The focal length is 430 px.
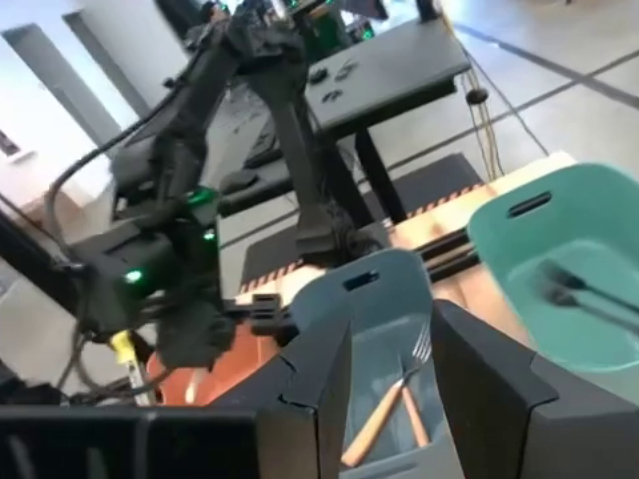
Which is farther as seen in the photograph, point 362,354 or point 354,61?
point 354,61

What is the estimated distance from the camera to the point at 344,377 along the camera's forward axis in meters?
0.079

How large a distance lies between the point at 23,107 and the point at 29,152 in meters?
0.463

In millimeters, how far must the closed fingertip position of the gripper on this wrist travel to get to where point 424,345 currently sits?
483

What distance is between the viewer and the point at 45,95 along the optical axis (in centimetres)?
485.2

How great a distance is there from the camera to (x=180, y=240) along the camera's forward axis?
15.71 inches

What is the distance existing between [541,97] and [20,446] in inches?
115.74

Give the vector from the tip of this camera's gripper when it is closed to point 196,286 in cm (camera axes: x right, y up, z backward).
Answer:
(-13.3, -2.5, -30.5)

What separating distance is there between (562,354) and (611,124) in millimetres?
2054

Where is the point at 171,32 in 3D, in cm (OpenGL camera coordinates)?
(-171.5, 241.3, -516.5)

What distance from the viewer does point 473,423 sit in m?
0.077

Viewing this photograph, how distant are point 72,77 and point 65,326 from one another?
3.304 meters

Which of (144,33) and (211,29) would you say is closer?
(211,29)

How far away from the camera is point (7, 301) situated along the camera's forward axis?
4000 millimetres

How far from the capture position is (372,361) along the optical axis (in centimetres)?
58.2

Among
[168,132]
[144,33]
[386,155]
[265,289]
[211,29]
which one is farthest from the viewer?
[144,33]

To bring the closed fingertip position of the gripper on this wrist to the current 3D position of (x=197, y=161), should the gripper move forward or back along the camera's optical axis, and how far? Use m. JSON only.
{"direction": "forward", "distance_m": 0.296}

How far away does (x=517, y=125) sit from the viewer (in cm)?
238.4

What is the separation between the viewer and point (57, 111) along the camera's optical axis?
194.09 inches

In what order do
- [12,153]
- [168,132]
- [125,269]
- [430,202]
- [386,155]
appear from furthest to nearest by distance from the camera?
[12,153]
[386,155]
[430,202]
[168,132]
[125,269]

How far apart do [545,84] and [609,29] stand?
731mm

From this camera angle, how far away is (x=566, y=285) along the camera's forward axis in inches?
20.51

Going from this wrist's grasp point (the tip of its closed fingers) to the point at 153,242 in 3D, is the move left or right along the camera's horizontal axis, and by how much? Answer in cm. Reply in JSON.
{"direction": "left", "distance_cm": 15.8}

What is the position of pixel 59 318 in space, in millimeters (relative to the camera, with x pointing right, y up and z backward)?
(-1880, -577, -3272)

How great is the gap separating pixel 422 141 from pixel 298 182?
240.4 cm

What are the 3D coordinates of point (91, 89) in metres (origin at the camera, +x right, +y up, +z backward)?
(-2.632, 1.737, -5.207)

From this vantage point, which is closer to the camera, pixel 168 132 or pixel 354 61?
pixel 168 132
